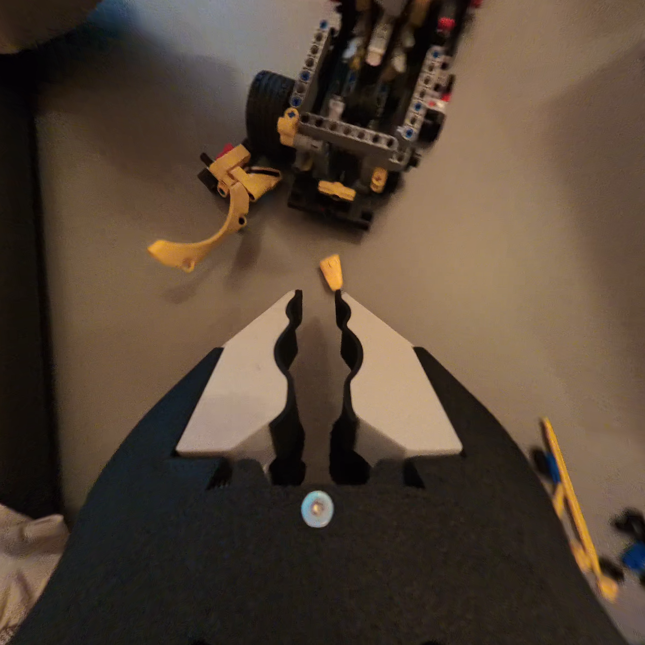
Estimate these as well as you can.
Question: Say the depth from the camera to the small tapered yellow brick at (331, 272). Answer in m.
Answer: Estimated at 0.180 metres.

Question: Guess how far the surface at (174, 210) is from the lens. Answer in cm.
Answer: I'd say 20.2 centimetres.

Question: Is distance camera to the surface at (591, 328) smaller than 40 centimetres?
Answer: Yes

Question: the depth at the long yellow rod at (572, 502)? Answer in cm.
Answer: Depth: 15.8 centimetres.

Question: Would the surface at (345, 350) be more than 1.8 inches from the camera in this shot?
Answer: Yes

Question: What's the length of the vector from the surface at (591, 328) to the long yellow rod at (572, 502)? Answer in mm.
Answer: Somewhere around 105 millimetres.

